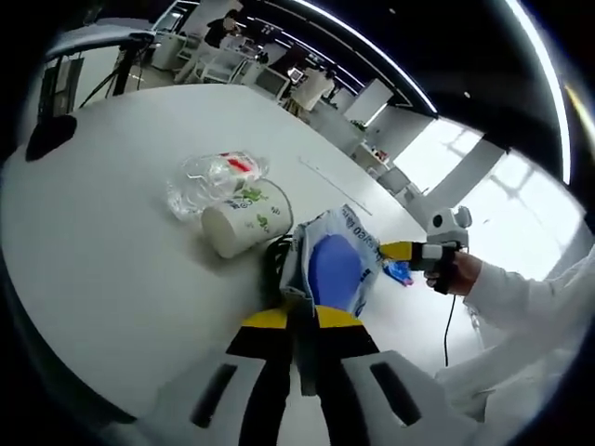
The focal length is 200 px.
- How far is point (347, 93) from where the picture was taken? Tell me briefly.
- 5.19 m or so.
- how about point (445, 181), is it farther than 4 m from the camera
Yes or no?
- No.
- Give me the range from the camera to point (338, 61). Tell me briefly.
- Depth: 4.56 m.
